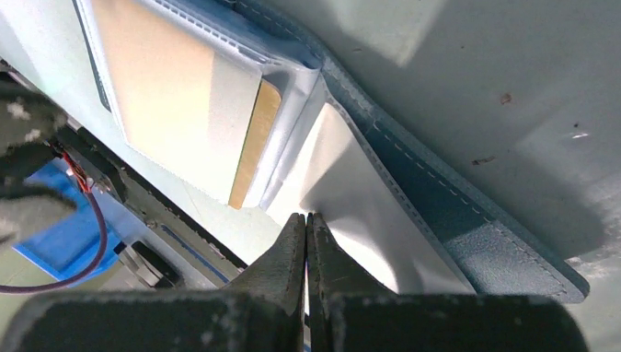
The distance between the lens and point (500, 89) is 0.071 m.
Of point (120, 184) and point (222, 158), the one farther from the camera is point (120, 184).
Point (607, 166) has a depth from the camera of 0.069 m.
